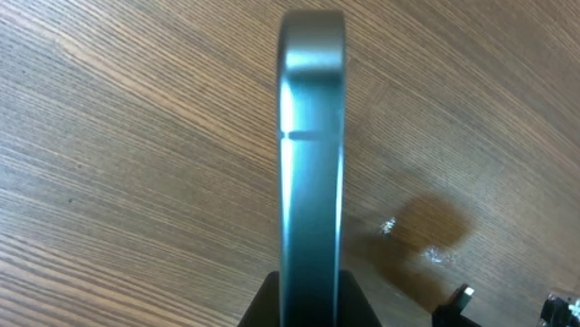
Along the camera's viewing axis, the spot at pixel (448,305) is 358 millimetres out.
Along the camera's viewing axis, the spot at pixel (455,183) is 336 millimetres out.
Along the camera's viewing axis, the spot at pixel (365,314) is 71 millimetres out.
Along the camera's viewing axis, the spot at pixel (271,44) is 271 millimetres out.
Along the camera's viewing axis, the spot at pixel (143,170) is 279 millimetres out.
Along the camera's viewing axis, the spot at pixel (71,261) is 287 millimetres out.
